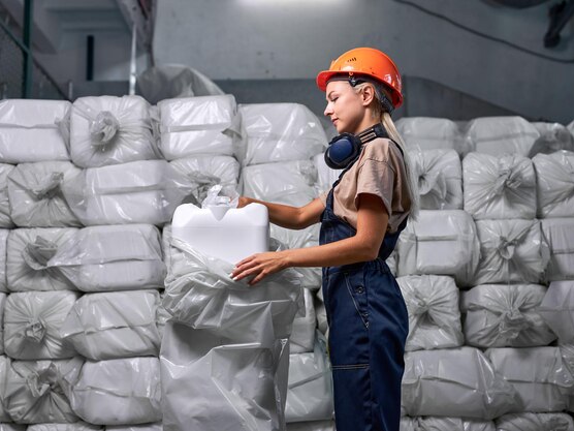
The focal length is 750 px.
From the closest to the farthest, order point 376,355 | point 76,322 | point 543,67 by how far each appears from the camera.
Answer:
point 376,355 → point 76,322 → point 543,67

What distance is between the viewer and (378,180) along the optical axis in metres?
1.77

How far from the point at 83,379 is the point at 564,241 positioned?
1.98 metres

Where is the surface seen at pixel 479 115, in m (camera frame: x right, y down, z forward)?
(1.62, -0.84, 6.34)

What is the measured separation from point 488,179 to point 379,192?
1.51 metres

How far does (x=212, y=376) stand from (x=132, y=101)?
1615mm

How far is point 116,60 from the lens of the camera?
7.51 metres

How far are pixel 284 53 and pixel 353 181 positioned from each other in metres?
4.99

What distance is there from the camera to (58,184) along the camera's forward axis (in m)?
2.98

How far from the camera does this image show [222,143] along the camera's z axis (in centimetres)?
310

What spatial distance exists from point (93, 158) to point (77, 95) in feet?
11.9

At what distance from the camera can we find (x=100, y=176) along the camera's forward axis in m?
2.98

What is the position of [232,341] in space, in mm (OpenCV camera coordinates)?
(-134, 312, 1867)

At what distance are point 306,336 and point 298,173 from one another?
26.5 inches

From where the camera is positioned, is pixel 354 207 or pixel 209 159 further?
pixel 209 159

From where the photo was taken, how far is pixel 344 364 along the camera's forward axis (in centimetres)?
178

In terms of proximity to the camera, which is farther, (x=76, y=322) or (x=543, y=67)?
(x=543, y=67)

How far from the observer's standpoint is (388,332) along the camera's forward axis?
176 cm

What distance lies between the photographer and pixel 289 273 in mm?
1873

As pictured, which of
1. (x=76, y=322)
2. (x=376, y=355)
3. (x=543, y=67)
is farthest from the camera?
(x=543, y=67)

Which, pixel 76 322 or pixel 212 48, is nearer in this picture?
pixel 76 322

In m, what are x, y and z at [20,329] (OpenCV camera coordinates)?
(-1.01, 0.43, 2.87)

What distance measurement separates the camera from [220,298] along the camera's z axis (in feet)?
5.97
